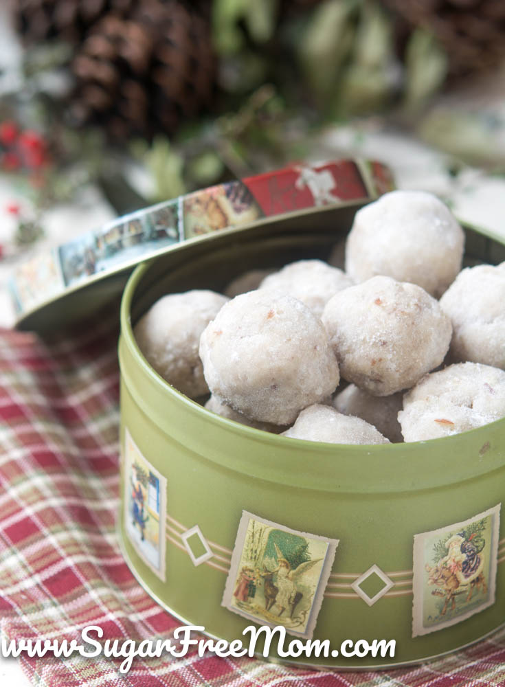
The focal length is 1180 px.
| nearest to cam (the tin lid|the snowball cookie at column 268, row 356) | The snowball cookie. |
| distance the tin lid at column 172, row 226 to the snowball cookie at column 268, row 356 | 7.1 centimetres. |
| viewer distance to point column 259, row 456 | 30.6 centimetres. |
